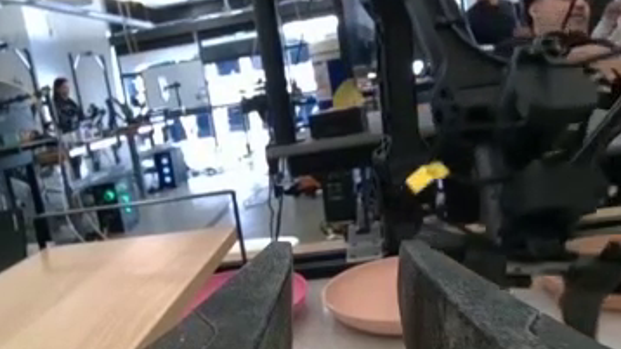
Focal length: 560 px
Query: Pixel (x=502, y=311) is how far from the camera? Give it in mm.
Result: 75 mm.
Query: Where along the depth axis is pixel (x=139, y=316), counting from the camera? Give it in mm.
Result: 329 mm.
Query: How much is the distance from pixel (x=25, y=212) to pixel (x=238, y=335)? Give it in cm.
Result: 435.7 cm.
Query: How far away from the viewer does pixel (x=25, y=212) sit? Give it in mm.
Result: 3921 mm.
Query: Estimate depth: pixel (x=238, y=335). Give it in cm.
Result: 6.8 cm.
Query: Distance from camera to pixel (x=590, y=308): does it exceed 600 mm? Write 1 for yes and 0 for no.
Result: 0
